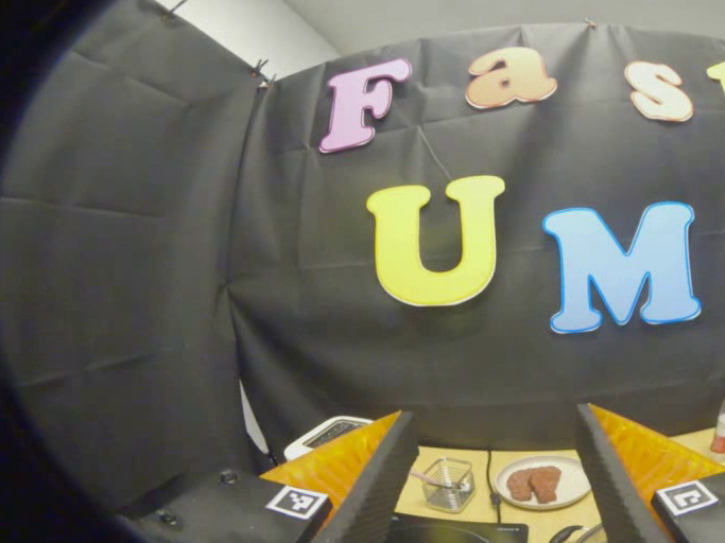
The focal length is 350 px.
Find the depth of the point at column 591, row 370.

61.1 cm.

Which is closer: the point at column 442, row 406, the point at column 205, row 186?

The point at column 442, row 406.

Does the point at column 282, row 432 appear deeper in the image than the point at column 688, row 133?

Yes.

